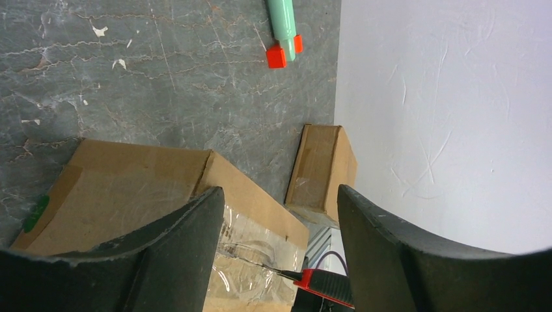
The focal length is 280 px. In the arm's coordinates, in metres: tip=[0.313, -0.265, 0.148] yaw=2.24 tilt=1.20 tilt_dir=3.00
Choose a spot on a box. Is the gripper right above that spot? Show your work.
Box: at (325, 168)
Going straight down, the gripper lands at: (235, 185)
Offset right in the image ≈ 0.345 m
Offset up in the image ≈ -0.067 m (measured in the arm's xy plane; from this camera angle, the point appears above the landing spot)
Image right, in the arm's axes = (cos(yaw), sin(yaw)) = (cos(2.24), sin(2.24)) = (-0.620, 0.784)
Image up, in the arm's axes = (-sin(yaw), cos(yaw)) = (-0.784, -0.620)
Move = offset right * image right + offset up * image up = 0.345 * (-0.620, 0.784) + (-0.067) * (-0.784, -0.620) = (-0.161, 0.312) m
Target = tip + move = (0.313, -0.265) + (-0.161, 0.312) = (0.152, 0.047) m
Distance to move = sqrt((-0.161)^2 + 0.312^2) = 0.351 m
Lined up (within 0.02 m)? 0.351 >= 0.02, so no
